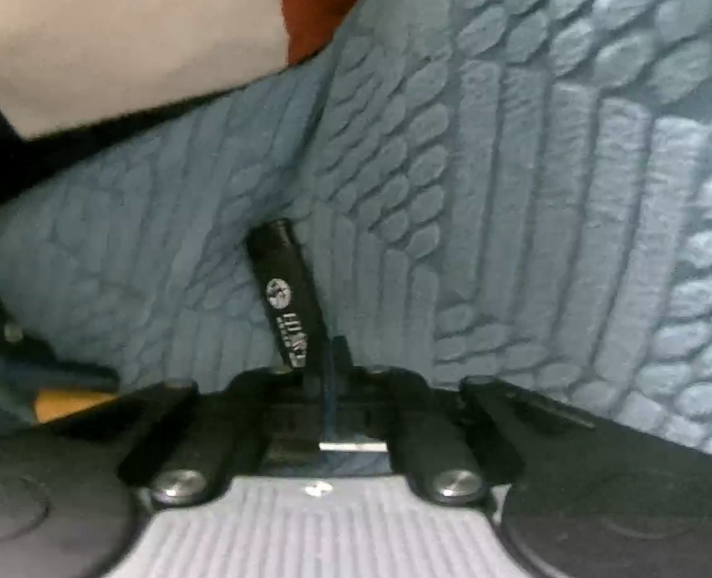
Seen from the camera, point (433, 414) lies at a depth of 8.1 centimeters.
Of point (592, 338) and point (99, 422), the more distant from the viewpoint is point (592, 338).
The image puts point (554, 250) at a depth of 10.6 centimeters.
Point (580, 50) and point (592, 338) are 6.8 centimeters apart.
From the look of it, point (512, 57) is 9.3 centimeters from the camera.
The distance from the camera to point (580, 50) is 8.1 centimeters.
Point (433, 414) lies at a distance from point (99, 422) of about 5.8 centimeters.
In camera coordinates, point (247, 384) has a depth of 9.3 centimeters.
